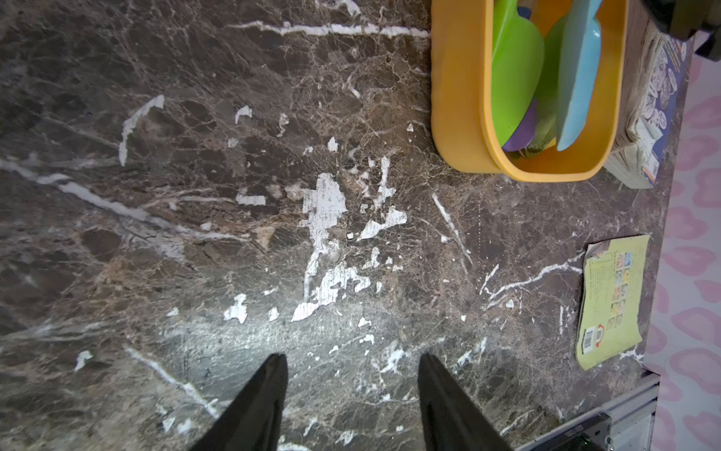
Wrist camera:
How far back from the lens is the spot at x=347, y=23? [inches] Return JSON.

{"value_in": 7.1}

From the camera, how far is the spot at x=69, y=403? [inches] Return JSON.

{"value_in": 5.5}

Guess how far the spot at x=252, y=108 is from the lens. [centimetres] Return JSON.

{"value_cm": 16.2}

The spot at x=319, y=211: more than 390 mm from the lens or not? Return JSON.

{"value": false}

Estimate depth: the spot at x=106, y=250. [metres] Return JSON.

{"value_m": 0.139}

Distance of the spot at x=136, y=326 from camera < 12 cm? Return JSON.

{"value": false}

